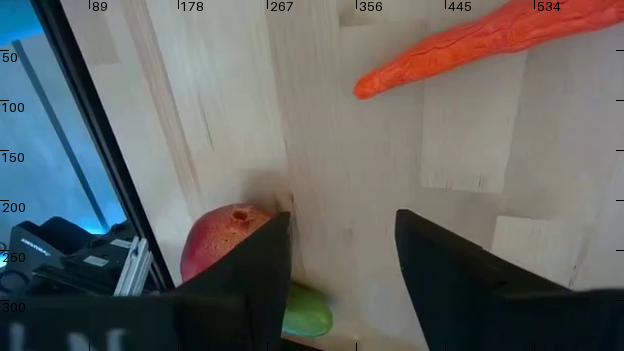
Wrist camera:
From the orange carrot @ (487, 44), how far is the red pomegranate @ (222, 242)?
19.0 cm.

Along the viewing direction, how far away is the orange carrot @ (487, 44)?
14.2 cm.

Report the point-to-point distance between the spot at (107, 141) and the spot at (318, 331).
26.4 cm.

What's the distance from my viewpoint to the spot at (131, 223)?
35.3 cm.

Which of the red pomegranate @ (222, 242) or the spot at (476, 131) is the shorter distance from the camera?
The spot at (476, 131).

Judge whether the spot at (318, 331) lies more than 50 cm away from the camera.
No.

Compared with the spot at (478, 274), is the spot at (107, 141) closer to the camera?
No.

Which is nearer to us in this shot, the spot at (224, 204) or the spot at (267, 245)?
The spot at (267, 245).

